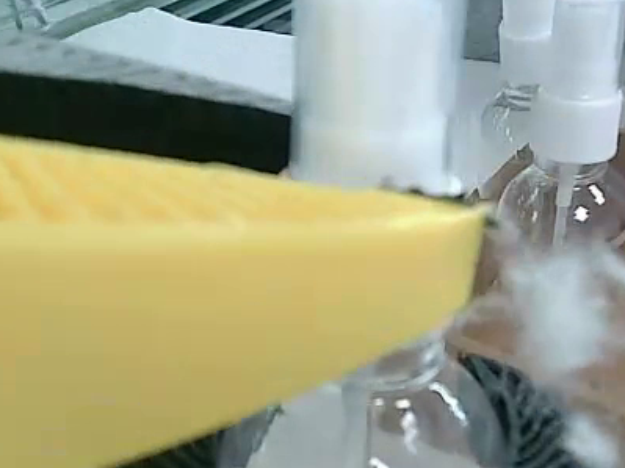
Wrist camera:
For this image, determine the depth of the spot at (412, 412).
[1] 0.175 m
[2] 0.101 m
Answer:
2
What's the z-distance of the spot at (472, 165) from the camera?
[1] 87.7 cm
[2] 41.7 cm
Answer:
2
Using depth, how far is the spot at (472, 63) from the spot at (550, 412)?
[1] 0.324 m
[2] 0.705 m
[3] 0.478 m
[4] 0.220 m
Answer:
3
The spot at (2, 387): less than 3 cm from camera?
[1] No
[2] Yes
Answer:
1
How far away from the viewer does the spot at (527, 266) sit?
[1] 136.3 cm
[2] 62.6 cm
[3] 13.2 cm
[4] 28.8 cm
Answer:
4
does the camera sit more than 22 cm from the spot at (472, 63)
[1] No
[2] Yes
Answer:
2
